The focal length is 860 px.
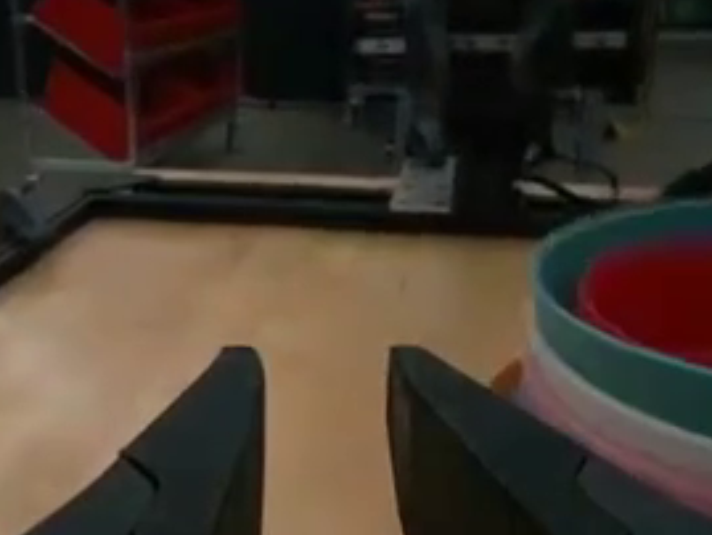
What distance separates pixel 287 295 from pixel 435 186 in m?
0.246

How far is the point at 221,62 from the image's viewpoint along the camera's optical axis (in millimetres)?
3667

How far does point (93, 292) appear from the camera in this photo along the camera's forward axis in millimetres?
625

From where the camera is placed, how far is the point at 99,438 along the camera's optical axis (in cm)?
44.3

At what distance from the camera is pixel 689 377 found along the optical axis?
0.213m

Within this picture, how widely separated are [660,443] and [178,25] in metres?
3.281

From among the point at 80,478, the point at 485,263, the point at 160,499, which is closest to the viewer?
the point at 160,499

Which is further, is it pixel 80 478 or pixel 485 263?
pixel 485 263

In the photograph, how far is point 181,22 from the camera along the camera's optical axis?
327.1cm

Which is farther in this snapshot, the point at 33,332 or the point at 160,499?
the point at 33,332

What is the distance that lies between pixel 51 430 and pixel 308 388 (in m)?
0.146

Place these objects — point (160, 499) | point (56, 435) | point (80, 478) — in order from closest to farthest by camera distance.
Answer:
point (160, 499), point (80, 478), point (56, 435)

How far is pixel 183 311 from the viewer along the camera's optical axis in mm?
597

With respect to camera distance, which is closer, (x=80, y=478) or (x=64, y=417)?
(x=80, y=478)

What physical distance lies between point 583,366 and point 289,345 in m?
0.331

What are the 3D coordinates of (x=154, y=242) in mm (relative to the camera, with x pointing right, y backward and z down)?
(-176, -730, -22)

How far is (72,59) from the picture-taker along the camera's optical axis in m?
3.090

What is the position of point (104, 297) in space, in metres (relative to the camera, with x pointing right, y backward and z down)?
(-0.186, -0.615, 0.022)

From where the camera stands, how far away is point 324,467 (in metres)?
0.425

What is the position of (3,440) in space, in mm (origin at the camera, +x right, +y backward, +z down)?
(-186, -437, 92)

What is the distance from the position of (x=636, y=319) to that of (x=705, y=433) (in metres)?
0.102

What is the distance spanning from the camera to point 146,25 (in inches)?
119.78

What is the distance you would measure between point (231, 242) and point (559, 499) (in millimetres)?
675
